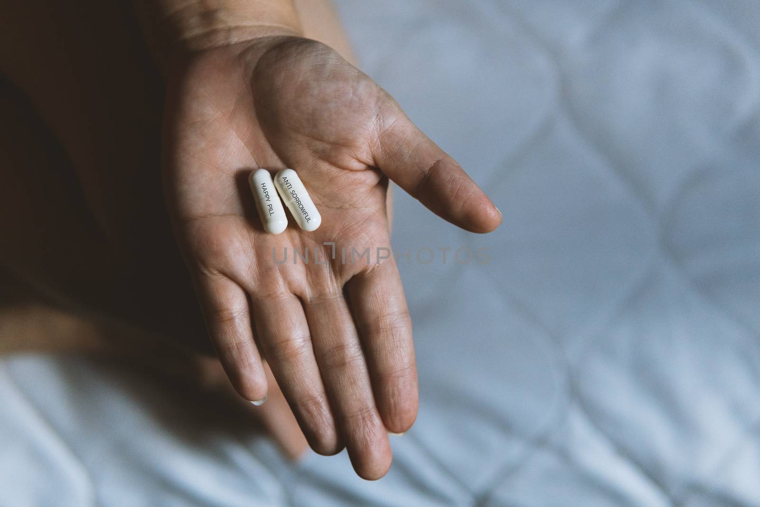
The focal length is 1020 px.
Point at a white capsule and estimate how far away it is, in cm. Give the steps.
Position in the image: (268, 201)
Opposite edges: (256, 169), (278, 233)
Apparent span = sqrt((278 - 256)**2 + (233 - 169)**2) = 68 px
True span ~ 2.2 cm
Distance from the camera = focal length * true span / apparent span = 1020 * 2.2 / 68 = 33.0 cm
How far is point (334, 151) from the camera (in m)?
0.334
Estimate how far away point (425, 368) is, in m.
0.403
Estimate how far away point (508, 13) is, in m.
0.429
